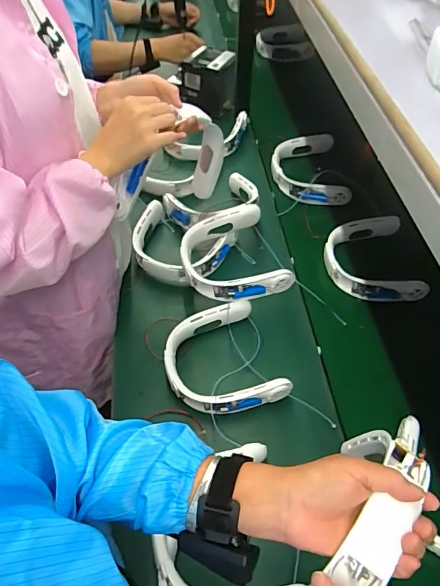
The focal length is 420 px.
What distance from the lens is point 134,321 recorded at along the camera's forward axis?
35.08 inches

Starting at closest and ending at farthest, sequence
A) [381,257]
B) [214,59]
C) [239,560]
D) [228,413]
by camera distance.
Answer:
[239,560], [228,413], [381,257], [214,59]

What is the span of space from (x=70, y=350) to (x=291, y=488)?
563 millimetres

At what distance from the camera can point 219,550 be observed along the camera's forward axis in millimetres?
355

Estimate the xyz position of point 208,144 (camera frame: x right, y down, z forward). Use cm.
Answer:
(-1.9, -27.8, 85.2)

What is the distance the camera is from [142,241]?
0.999 m

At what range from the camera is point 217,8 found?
201.8 centimetres

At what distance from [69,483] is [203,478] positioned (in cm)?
11.0

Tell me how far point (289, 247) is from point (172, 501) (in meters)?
0.823

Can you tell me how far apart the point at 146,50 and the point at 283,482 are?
1.449 m

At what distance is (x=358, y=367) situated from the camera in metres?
0.828

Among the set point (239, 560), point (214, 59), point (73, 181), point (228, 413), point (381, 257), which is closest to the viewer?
point (239, 560)

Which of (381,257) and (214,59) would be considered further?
(214,59)

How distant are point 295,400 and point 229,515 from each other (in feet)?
1.502

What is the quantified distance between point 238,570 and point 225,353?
50.7 cm

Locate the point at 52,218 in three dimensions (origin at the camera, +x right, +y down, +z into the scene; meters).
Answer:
(-0.217, -0.092, 0.575)

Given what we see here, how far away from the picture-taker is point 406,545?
30.4 centimetres

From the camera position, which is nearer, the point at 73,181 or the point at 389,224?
the point at 73,181

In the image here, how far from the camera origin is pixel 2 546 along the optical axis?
22.2 centimetres

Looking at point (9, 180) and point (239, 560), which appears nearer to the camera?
point (239, 560)

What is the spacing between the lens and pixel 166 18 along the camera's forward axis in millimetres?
1799

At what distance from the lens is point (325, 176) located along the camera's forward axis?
112.0cm

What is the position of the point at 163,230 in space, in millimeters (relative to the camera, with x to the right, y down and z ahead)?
(-136, -145, 1073)
